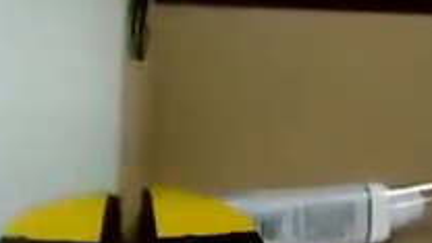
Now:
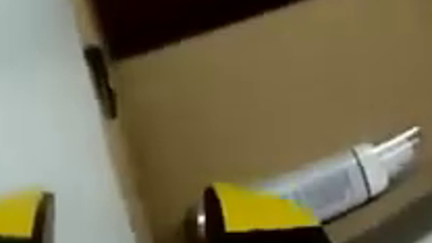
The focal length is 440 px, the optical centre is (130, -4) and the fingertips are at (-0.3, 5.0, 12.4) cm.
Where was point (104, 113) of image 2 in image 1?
[130, 49]
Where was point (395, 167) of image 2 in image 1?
[401, 220]
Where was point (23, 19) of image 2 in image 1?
out of view
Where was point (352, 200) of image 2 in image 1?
[350, 241]
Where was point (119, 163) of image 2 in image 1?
[130, 114]
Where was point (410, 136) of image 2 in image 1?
[425, 191]
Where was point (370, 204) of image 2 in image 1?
out of view
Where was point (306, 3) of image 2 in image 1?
[361, 16]
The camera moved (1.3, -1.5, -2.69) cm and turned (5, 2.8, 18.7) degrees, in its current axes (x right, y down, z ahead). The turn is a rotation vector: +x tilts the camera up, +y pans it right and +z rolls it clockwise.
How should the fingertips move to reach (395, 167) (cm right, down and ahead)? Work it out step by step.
Match in image 1: (401, 220)
Lens distortion: too large to triangulate
Depth: about 17.7 cm
Right of the camera: about 13.1 cm
Down from the camera: about 8.4 cm
Offset = (right, down, depth) - fingertips = (13.1, 8.4, 17.7) - (-0.3, 5.0, 12.4) = (13.4, 3.4, 5.3) cm
Between the fingers? no
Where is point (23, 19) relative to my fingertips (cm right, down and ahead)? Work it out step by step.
Match in image 1: out of view, so can't triangulate
Depth: about 26.8 cm
Right of the camera = (x - centre x) * depth / focal length = (23 - 130) * 26.8 / 440 = -6.5 cm
Down from the camera = (y - centre y) * depth / focal length = (19 - (-4)) * 26.8 / 440 = 1.4 cm
Offset = (right, down, depth) - fingertips = (-6.5, 1.4, 26.8) - (-0.3, 5.0, 12.4) = (-6.2, -3.6, 14.4) cm
Between the fingers? no
